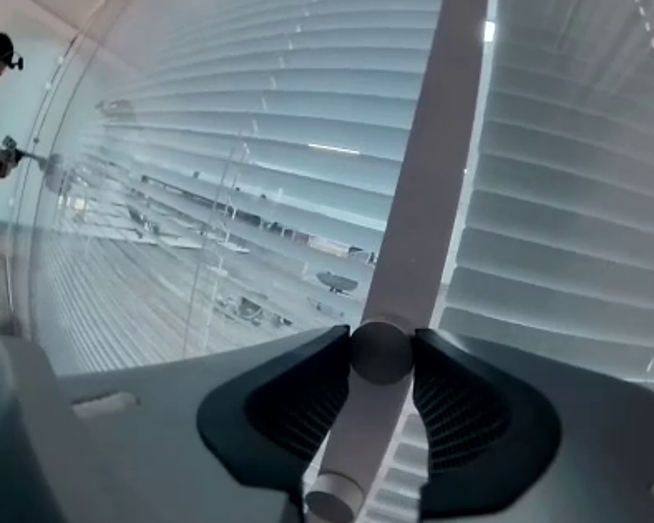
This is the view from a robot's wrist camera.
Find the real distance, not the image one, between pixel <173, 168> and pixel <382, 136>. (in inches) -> 10 inches.
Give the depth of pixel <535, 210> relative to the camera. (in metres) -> 0.11 metres.
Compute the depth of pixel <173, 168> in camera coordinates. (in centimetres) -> 27 centimetres.
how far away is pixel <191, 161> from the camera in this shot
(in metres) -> 0.25 metres.
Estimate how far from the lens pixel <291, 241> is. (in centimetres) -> 19 centimetres.
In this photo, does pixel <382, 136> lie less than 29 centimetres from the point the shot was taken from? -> Yes.
